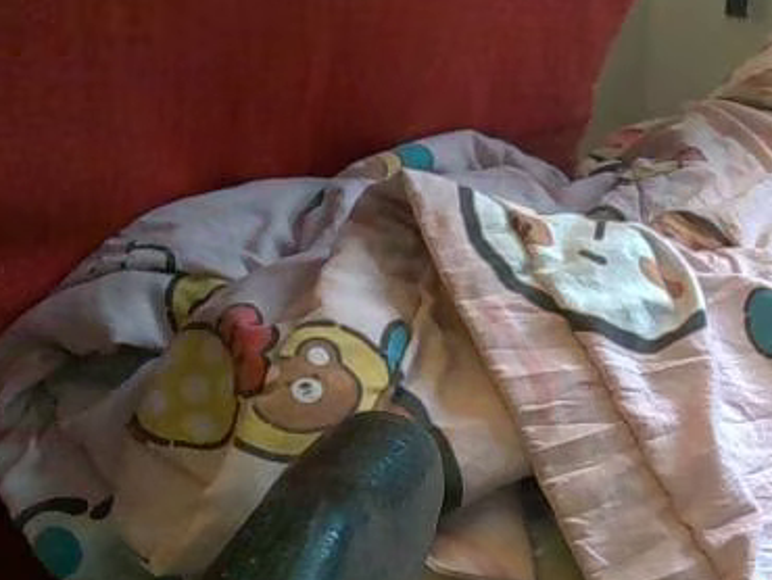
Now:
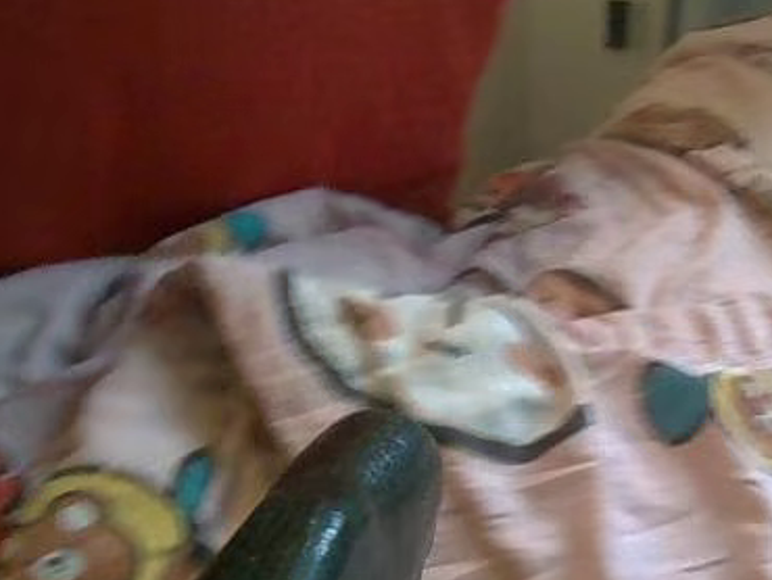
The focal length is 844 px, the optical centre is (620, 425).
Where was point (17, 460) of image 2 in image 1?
[266, 317]
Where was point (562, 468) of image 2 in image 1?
[680, 359]
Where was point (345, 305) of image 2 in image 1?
[513, 217]
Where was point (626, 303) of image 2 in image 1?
[737, 242]
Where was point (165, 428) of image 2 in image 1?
[375, 301]
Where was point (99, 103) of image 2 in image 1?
[322, 45]
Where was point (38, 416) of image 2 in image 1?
[276, 288]
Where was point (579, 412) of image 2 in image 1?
[698, 315]
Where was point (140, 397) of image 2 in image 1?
[357, 276]
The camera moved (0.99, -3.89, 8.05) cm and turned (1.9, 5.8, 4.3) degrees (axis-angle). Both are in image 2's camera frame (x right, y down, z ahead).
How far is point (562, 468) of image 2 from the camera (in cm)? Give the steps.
Match in image 1: (680, 359)
Lens distortion: small
Without the rotation = (680, 359) rotated by (-1.9, -5.8, -4.3) degrees = (590, 386)
Disparity in y = 386 - 468 = -82 px
Pixels from centre = 386 - 425 = -39 px
Depth = (focal length * move down - pixels from centre * move ahead) / disparity = (844 * (-3.89) - (-39) * 8.05) / (-82) = (-3283.16 - (-313.95)) / (-82) = -2969.21 / (-82) = 36.2 cm
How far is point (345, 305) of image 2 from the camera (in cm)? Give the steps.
Match in image 1: (513, 217)
Lens distortion: small
Without the rotation = (513, 217) rotated by (-1.9, -5.8, -4.3) degrees = (411, 255)
Disparity in x = 411 - 345 = 66 px
Pixels from centre = 411 - 620 = -209 px
Depth = (focal length * move right - pixels from centre * move ahead) / disparity = (844 * 0.99 - (-209) * 8.05) / 66 = (835.56 - (-1682.45)) / 66 = 2518.01 / 66 = 38.2 cm
